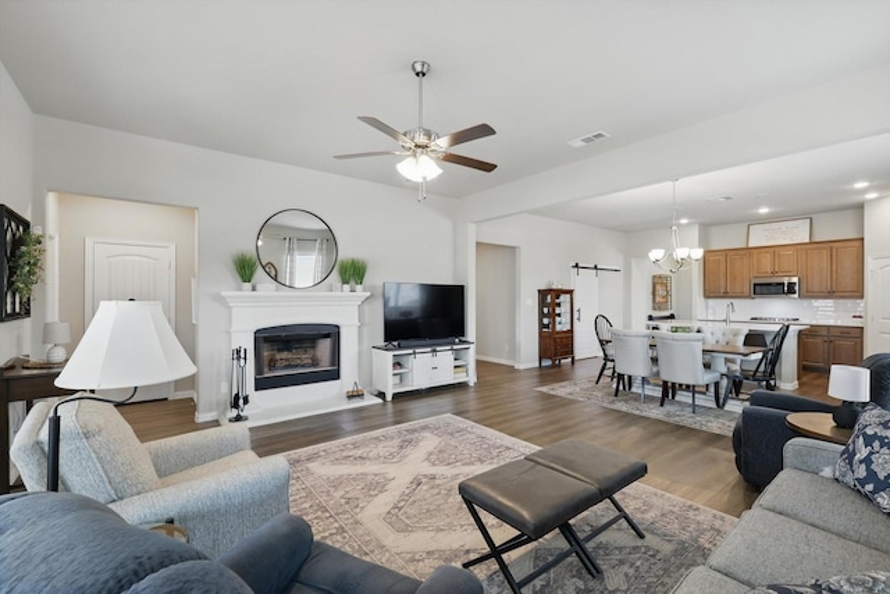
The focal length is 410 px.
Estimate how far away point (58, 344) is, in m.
3.227
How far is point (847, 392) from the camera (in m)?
2.252
